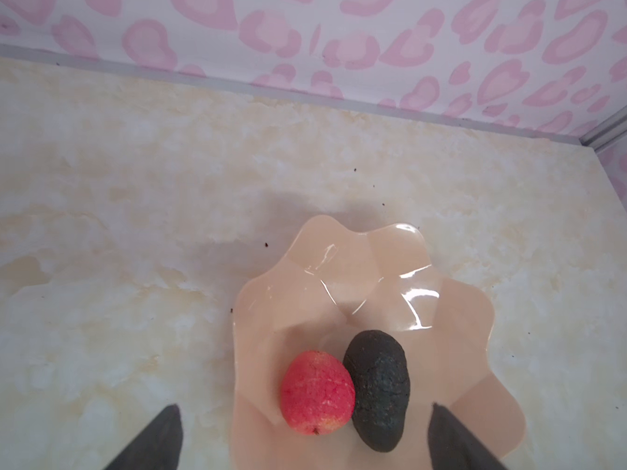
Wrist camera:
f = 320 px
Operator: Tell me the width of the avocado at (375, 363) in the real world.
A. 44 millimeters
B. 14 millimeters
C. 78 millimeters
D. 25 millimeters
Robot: A.
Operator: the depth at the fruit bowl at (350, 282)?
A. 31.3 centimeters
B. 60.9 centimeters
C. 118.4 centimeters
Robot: A.
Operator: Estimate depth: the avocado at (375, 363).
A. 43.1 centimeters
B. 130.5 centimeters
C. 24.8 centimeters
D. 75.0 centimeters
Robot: C.
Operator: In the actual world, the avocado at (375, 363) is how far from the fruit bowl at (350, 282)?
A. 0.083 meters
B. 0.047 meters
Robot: A.
